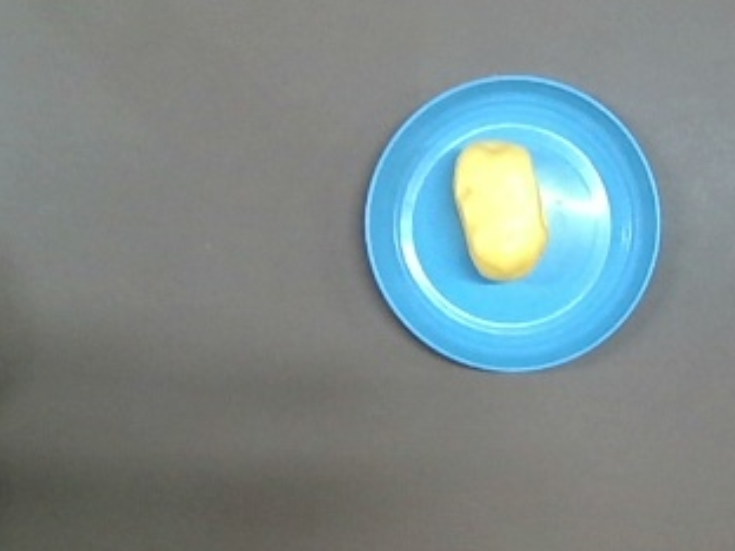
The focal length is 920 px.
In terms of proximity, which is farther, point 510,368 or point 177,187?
point 177,187

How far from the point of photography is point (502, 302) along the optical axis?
618mm

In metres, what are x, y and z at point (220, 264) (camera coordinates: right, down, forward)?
(-0.099, -0.007, 0.649)

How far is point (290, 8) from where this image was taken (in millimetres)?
640

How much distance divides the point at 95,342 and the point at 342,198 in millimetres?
198

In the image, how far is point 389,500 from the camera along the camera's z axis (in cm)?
63.8

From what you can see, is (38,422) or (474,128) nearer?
(474,128)

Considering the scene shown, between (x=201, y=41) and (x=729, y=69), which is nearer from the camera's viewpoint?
(x=729, y=69)

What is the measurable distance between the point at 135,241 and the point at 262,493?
0.640ft

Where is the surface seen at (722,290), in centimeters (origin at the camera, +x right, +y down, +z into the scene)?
(24.7, 1.1, 61.0)

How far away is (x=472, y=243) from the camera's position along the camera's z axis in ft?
1.909

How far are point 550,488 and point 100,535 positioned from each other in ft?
1.035

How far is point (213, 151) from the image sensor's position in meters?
0.648

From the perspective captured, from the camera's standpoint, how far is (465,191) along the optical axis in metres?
0.581

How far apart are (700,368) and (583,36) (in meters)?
0.245

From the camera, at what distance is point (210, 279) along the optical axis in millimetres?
649

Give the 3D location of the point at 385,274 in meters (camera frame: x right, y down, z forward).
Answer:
(0.013, -0.001, 0.617)

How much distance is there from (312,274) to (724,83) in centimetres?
31.5

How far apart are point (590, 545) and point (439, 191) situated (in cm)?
26.9

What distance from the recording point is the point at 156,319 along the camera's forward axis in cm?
65.4

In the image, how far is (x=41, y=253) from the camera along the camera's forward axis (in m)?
0.662
